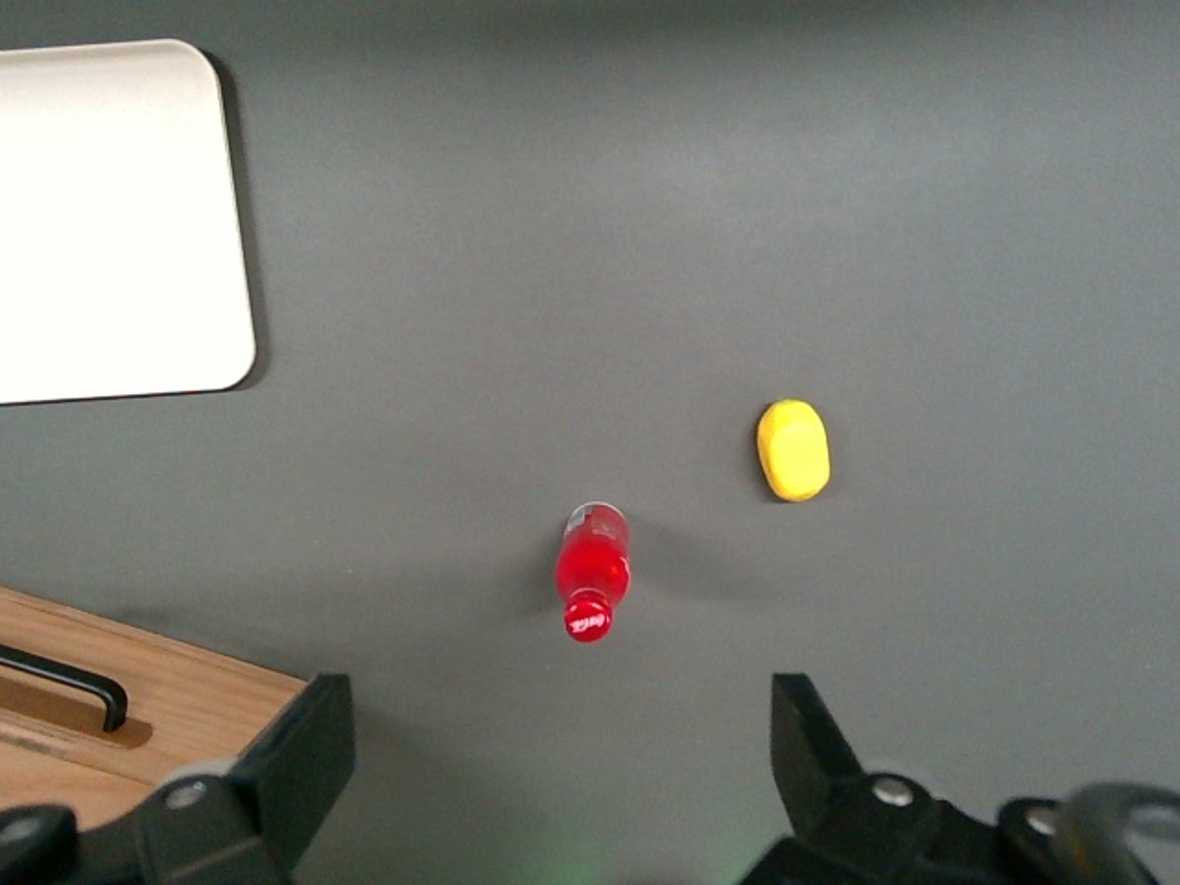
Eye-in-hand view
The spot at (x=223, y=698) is 2 inches above the table.
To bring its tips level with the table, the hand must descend 17 inches.
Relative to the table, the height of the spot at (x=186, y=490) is 0 inches.
